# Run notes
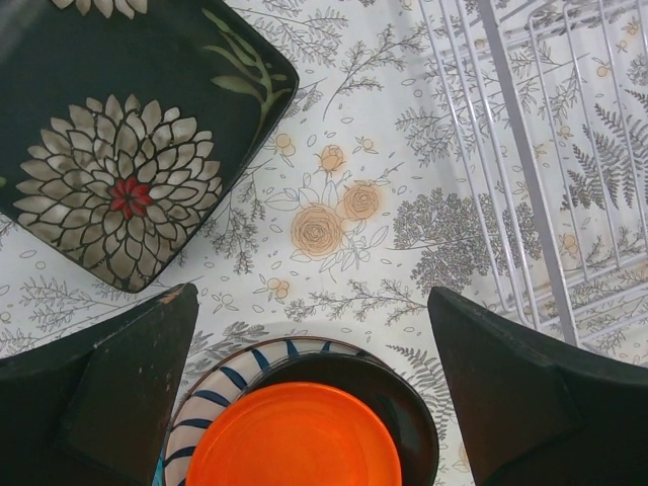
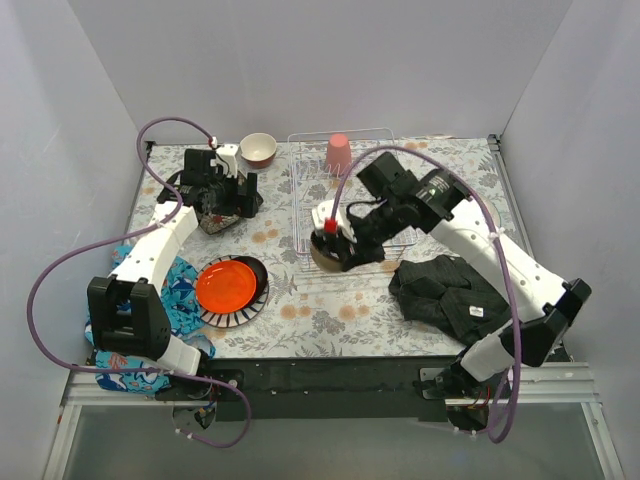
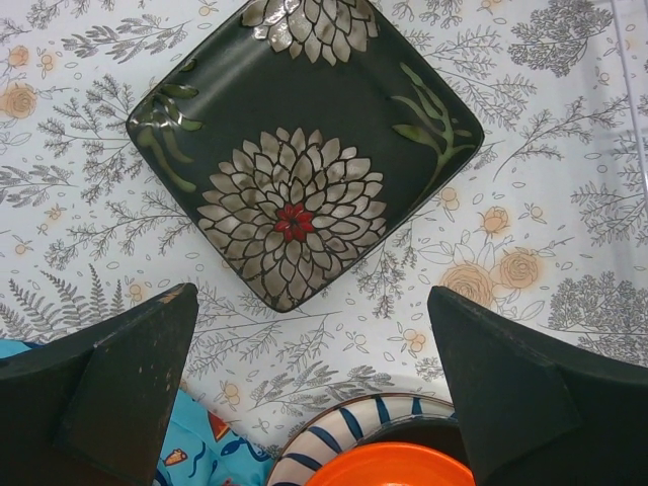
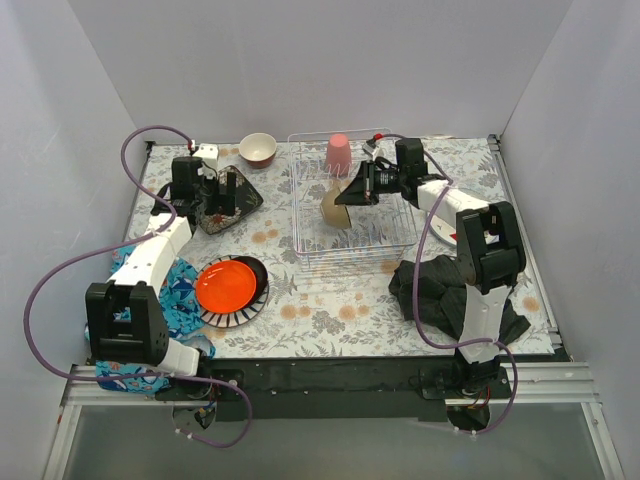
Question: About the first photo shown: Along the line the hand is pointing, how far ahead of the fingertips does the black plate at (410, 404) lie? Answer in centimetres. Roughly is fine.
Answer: 1 cm forward.

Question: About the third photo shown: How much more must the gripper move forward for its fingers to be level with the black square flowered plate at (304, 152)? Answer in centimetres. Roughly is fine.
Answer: Something like 16 cm.

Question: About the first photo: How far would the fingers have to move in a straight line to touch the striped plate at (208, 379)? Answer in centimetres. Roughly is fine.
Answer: Distance is 18 cm.

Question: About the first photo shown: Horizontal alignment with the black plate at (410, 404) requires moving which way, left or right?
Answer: Confirmed: right.

